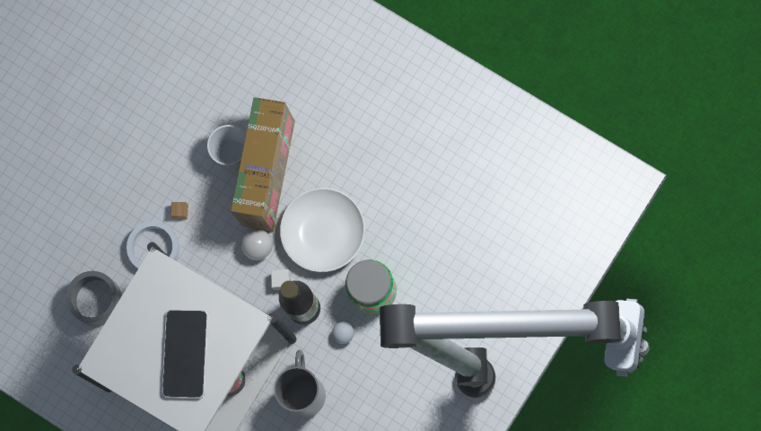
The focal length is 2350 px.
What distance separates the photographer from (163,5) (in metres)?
4.424

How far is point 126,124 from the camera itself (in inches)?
172.74

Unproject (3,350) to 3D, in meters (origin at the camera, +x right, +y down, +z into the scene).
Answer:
(-0.696, 0.249, 4.327)

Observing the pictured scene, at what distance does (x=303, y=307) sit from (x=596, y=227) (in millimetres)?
563

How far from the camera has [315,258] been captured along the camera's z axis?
4301mm

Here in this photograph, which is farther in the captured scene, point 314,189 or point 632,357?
point 314,189

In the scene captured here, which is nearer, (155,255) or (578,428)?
(155,255)

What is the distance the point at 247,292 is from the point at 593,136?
2.290 ft

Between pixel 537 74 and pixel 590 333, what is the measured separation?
1.620m

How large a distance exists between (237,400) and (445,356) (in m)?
0.590

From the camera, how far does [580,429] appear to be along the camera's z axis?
504.7 centimetres

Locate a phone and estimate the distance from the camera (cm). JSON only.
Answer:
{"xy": [185, 354], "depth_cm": 400.8}

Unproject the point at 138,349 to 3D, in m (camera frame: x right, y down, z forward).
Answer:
(-0.415, 0.230, 4.025)

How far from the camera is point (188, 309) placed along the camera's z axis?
4030 millimetres

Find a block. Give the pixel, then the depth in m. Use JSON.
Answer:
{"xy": [279, 277], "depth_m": 4.276}

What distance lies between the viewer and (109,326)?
13.243 feet

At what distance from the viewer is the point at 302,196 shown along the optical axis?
430.0 centimetres

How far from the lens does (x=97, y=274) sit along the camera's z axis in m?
4.290

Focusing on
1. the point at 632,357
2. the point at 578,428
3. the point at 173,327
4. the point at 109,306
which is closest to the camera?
the point at 632,357
